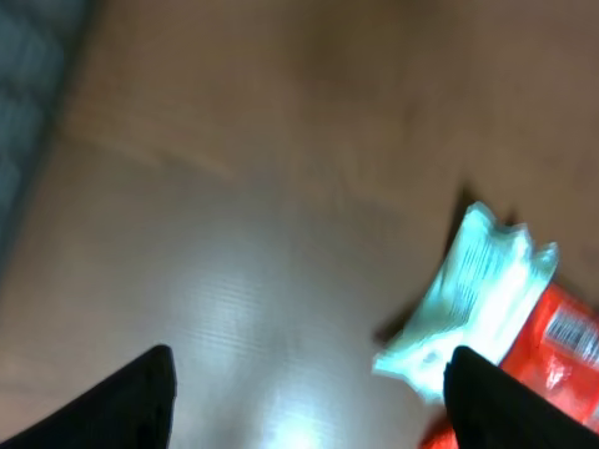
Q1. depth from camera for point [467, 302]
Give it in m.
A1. Around 0.260m

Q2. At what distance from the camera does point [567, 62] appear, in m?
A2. Around 0.267m

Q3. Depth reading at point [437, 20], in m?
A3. Around 0.264m

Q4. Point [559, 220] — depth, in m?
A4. Around 0.282m

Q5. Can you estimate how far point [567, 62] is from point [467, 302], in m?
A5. Around 0.175m

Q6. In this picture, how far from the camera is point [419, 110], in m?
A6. Around 0.272m

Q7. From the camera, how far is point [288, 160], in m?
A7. Around 0.277m

